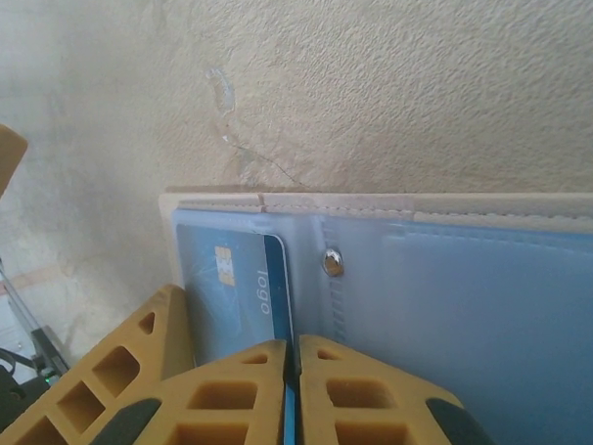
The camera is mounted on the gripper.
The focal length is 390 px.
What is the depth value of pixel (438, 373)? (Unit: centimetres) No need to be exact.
around 8 cm
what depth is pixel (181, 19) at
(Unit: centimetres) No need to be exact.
around 11 cm
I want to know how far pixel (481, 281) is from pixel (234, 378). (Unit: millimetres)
around 47 mm
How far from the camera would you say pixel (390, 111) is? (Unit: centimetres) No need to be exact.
around 7 cm
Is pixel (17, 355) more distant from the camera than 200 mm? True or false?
true
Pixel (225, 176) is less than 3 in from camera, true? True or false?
false
